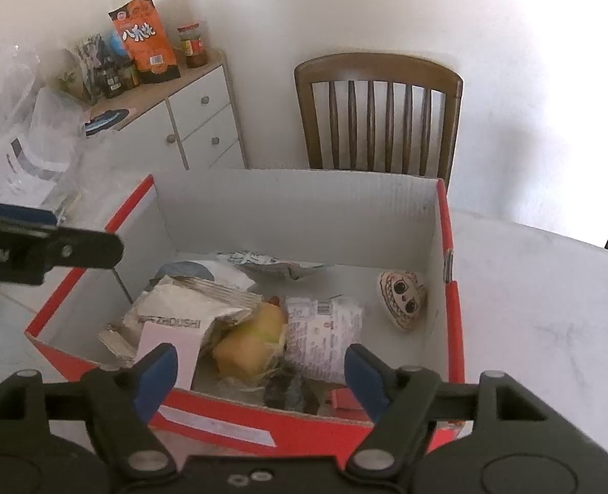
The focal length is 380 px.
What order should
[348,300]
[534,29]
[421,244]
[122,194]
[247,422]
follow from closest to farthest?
[247,422]
[348,300]
[421,244]
[122,194]
[534,29]

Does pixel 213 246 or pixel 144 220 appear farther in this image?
pixel 213 246

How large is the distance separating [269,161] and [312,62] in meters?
0.426

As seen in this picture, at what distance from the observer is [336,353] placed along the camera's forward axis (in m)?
0.267

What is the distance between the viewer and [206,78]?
3.290 ft

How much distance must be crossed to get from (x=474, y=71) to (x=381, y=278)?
2.719ft

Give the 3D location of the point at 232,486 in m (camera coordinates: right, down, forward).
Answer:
(-0.010, 0.037, 0.050)

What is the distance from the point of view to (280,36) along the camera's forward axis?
98.0 cm

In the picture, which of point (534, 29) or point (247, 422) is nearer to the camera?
point (247, 422)

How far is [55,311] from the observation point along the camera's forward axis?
9.35 inches

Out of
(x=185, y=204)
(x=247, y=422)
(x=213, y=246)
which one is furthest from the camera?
(x=213, y=246)

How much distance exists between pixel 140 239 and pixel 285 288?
0.148 m

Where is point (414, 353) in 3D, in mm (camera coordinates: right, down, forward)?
(94, 88, 302)

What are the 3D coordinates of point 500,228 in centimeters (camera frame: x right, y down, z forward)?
(23.3, -2.3, 41.1)

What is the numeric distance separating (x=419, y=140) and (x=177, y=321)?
0.945m

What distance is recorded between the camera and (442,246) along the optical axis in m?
0.252

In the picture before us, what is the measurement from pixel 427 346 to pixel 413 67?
83.6 cm

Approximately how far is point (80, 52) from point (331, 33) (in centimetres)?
72.5

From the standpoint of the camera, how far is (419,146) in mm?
1032

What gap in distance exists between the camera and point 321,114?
1072mm

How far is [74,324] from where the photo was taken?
0.258m

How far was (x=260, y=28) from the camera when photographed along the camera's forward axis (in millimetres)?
979

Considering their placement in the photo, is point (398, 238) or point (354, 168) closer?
point (398, 238)
